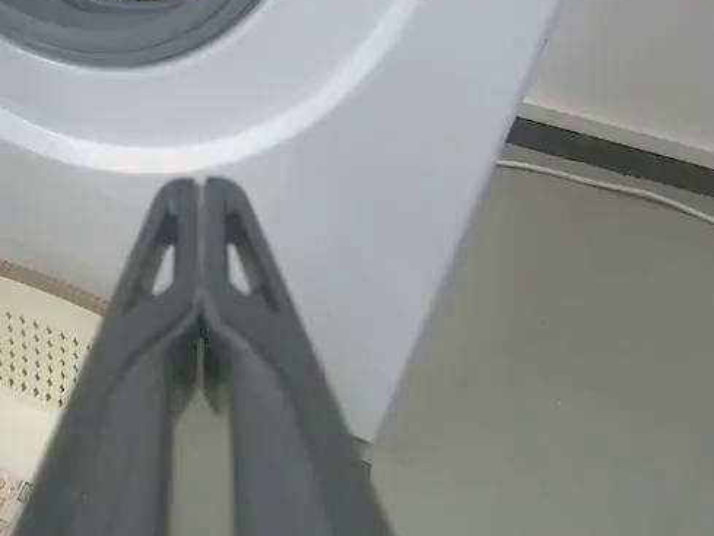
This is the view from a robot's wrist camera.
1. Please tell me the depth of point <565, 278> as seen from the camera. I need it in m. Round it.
About 0.89 m from the camera.
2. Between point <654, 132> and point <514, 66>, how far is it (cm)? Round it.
About 67 cm apart.
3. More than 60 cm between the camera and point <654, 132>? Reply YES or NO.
YES
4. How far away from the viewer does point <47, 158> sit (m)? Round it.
0.51 m, roughly.
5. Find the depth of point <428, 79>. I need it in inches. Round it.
16 in or so.
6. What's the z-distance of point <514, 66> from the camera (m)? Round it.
About 0.38 m.
